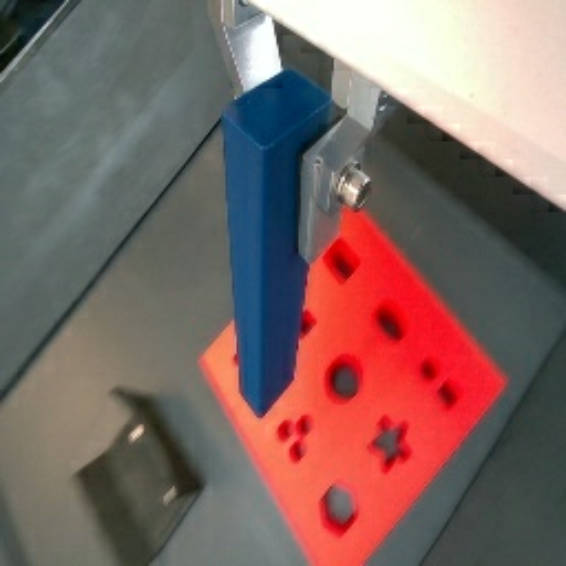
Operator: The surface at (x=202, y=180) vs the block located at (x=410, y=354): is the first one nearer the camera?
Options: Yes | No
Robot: No
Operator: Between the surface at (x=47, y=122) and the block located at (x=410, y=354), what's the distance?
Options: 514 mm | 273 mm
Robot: 514 mm
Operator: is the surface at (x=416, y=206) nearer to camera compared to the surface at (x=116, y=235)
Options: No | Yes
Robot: Yes
